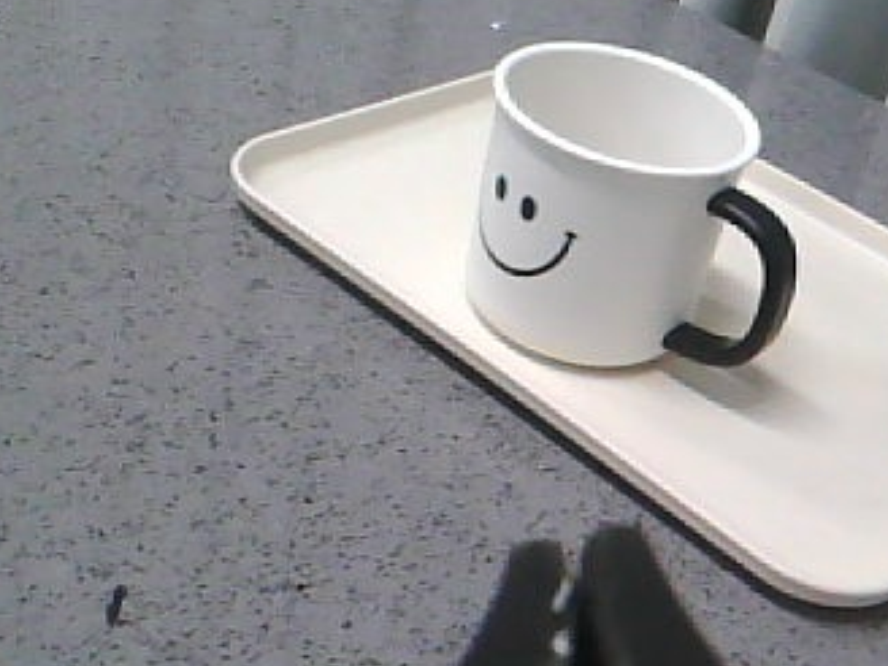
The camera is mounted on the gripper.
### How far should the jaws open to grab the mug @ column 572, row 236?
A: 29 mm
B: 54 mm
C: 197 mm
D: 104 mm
D: 104 mm

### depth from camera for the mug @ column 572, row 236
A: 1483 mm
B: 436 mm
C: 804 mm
B: 436 mm

